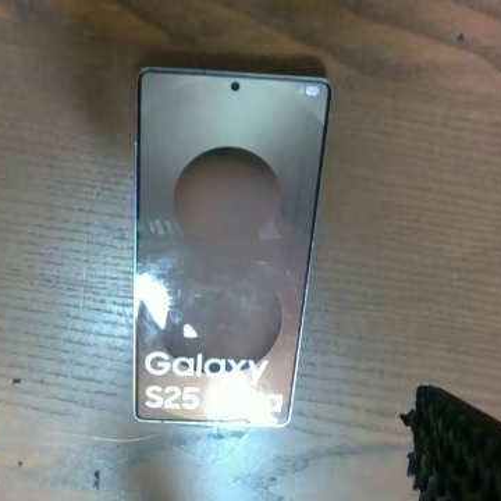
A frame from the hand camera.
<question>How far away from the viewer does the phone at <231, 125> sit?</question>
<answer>7.1 inches</answer>
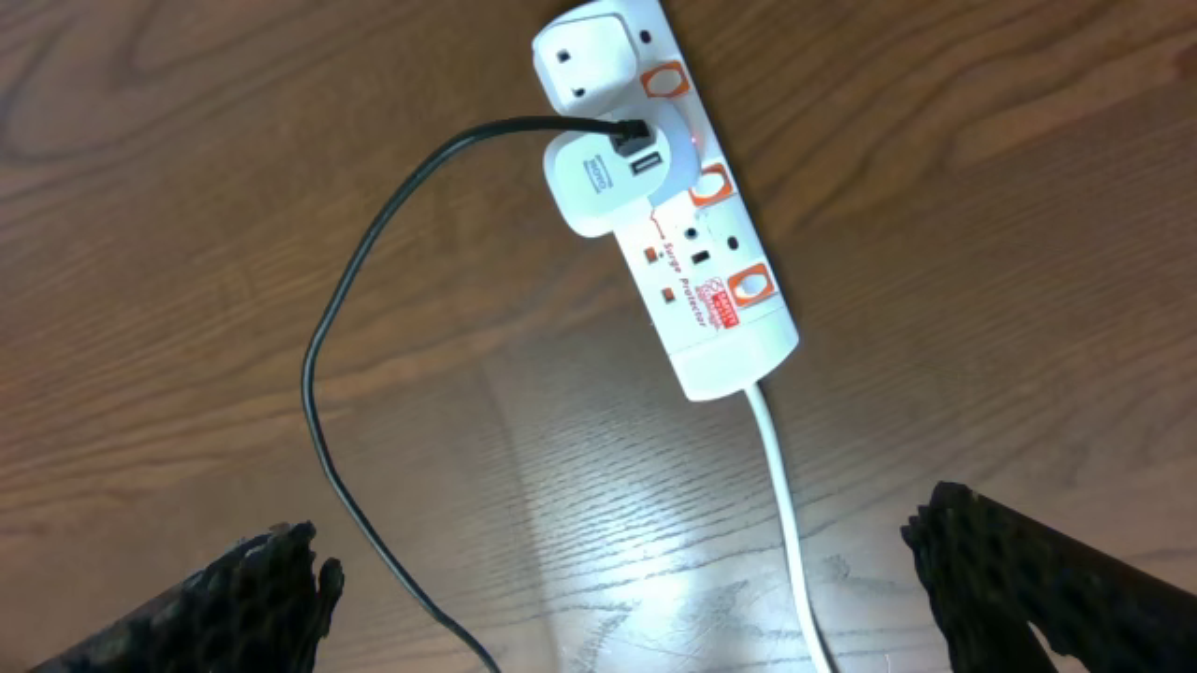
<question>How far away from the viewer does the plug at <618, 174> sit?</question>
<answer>10.8 inches</answer>
